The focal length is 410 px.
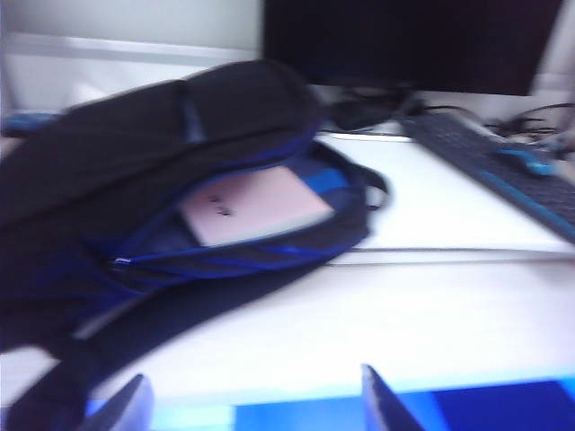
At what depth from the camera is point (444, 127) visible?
2.550 ft

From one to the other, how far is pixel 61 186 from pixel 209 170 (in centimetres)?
15.9

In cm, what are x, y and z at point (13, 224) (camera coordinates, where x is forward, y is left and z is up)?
(37.6, 25.8, -0.7)

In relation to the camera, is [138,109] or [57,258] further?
[138,109]

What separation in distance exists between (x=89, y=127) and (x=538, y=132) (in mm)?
902

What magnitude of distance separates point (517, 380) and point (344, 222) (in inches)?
10.29

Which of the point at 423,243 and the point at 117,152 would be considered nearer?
the point at 117,152

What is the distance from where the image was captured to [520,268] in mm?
593

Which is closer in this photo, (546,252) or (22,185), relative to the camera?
(22,185)

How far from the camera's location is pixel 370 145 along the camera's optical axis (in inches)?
29.52

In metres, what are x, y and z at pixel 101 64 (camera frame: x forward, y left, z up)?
(0.775, 0.367, 0.289)

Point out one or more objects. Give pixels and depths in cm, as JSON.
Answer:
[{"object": "backpack", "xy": [136, 135], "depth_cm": 43.7}, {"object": "pale pink book", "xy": [256, 205], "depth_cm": 47.8}]

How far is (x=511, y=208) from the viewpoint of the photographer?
2.022 ft

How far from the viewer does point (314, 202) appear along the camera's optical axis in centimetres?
49.7

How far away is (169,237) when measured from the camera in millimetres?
424

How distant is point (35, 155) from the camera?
44.0 centimetres

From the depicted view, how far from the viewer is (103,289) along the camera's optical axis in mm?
370

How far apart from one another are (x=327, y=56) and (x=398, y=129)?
0.660ft
